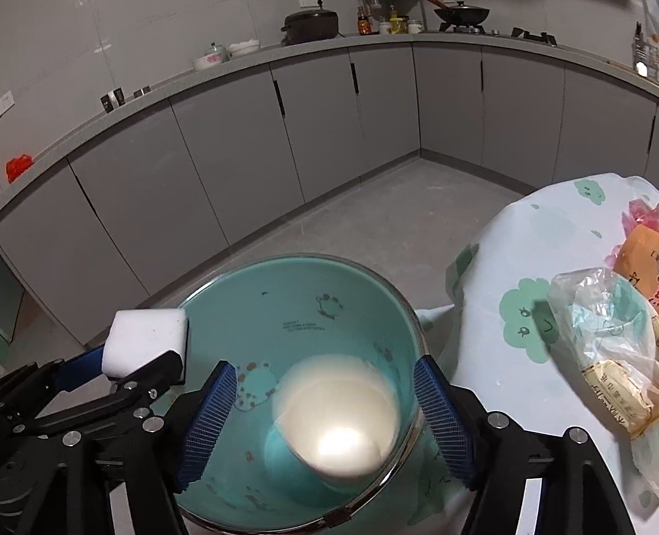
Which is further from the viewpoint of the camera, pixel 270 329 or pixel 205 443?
pixel 270 329

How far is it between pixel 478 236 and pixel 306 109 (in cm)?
110.1

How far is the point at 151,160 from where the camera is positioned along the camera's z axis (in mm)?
851

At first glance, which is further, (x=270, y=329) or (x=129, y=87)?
(x=129, y=87)

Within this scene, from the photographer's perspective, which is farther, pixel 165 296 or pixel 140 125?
pixel 165 296

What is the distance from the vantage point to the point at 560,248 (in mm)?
197

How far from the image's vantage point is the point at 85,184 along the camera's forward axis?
72.5 centimetres

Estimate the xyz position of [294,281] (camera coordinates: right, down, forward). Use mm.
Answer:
(-32, 13, 279)

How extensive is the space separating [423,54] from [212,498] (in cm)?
178.6

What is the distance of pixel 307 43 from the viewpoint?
960 millimetres

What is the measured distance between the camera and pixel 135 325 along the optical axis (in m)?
0.169

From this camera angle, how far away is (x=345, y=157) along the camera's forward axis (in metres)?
1.385

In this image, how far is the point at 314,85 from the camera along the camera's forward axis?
1.092m

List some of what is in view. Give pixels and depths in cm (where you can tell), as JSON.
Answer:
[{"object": "table", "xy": [498, 276], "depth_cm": 18.9}, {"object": "crumpled clear plastic bag", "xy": [621, 370]}, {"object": "paper cup", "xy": [337, 416]}, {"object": "teal basin", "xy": [305, 306], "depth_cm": 29.4}]

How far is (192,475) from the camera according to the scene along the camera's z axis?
0.208 ft

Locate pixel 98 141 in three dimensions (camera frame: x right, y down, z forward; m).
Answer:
(-0.720, -0.413, 0.696)

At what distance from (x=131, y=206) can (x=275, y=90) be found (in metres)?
0.675

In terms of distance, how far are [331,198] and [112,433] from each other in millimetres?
1455
